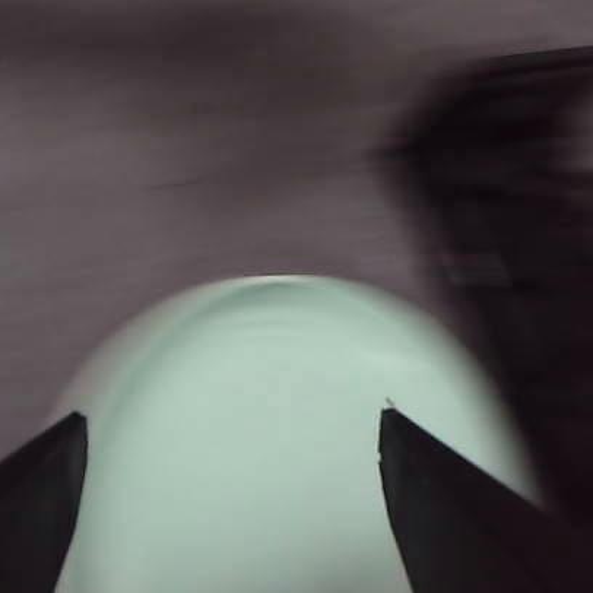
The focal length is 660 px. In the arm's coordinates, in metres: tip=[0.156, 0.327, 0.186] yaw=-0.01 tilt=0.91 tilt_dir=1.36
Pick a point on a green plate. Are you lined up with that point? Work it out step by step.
Green plate: pixel (281, 454)
Going straight down, the gripper lands at: (129, 544)
Offset right in the picture ≈ 0.063 m
Offset up in the picture ≈ 0.039 m
Picture right, in the arm's axes = (cos(yaw), sin(yaw)) = (cos(-0.01), sin(-0.01)) = (1.000, -0.010)
Picture up, in the arm's axes = (-sin(yaw), cos(yaw)) = (0.010, 1.000)
Move = offset right · picture right + offset up · picture up = 0.063 · (1.000, -0.010) + 0.039 · (0.010, 1.000) = (0.063, 0.038) m
New position = tip + move = (0.156, 0.327) + (0.063, 0.038) = (0.219, 0.365) m
Distance to move = √(0.063² + 0.038²) = 0.074 m
Lined up (within 0.02 m)? 0.074 ≥ 0.02, so no
